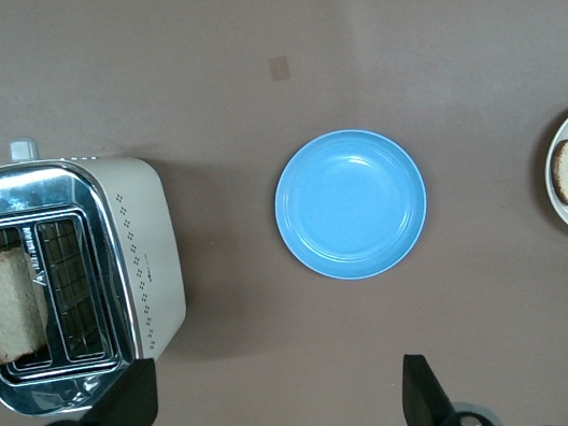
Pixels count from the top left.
In camera terms, does the TCP go up or down to point at the toaster? Up.
In camera terms, does the TCP go up or down to point at the blue plate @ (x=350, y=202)? Up.
How deep is the toaster relative to the fingertips, in the gripper's pointing direction? 223 millimetres.
Horizontal alignment with the toaster requires moving which way, left or right? Left.
Which side of the fingers is the blue plate on, and how far over? 65 millimetres to the right.
Quick check: fingertips to the blue plate, along the approach axis, how far? 402 millimetres.
